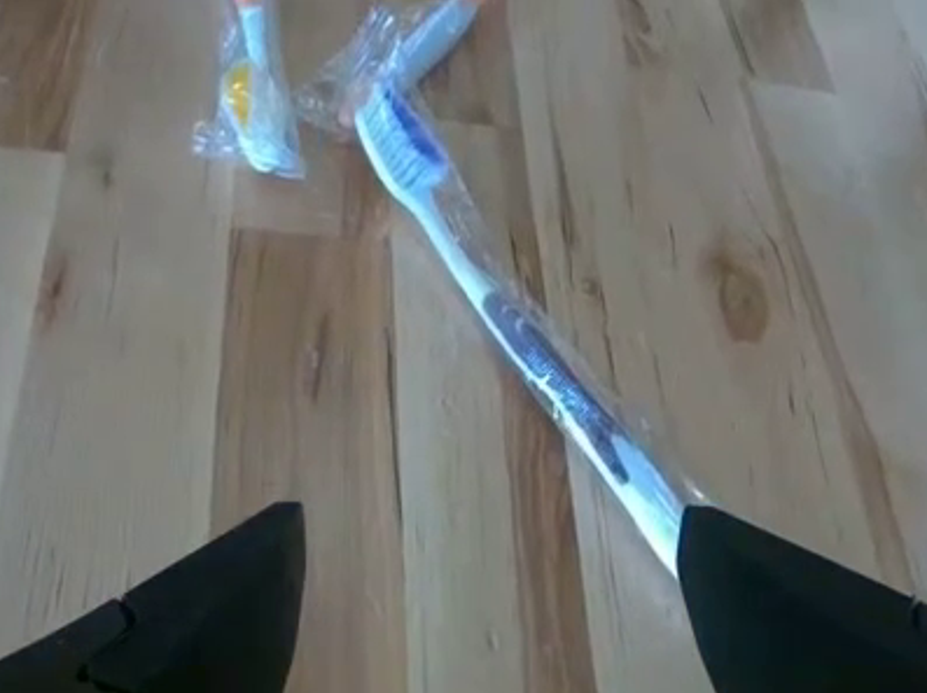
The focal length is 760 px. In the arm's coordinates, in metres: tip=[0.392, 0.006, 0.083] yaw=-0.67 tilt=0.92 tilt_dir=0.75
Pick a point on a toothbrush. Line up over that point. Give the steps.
Toothbrush: pixel (407, 155)
Spot straight below the gripper: (421, 667)
Error right in the image ≈ -0.011 m
Error up in the image ≈ 0.124 m
Image right, in the arm's axes = (cos(yaw), sin(yaw)) = (cos(-0.67), sin(-0.67)) = (0.784, -0.621)
Image up, in the arm's axes = (-sin(yaw), cos(yaw)) = (0.621, 0.784)
Move = error right × image right + error up × image up = -0.011 × (0.784, -0.621) + 0.124 × (0.621, 0.784) = (0.068, 0.104) m
New position = tip + move = (0.392, 0.006) + (0.068, 0.104) = (0.460, 0.110) m
Length of the move = √(0.068² + 0.104²) = 0.124 m
Lined up before moving (within 0.02 m)? 0.124 ≥ 0.02, so no
